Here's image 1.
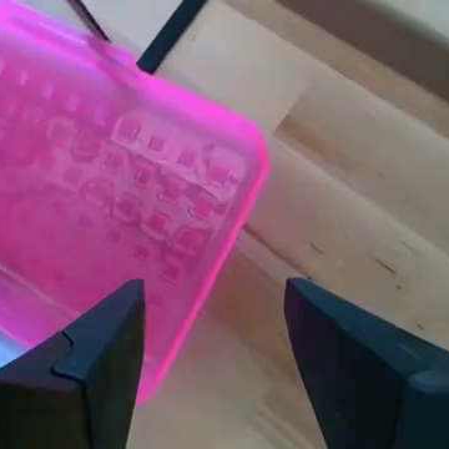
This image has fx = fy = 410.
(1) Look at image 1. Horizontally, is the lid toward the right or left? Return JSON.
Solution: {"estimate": "left"}
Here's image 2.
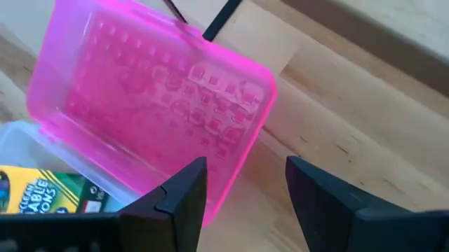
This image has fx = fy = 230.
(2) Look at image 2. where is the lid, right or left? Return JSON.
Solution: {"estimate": "left"}
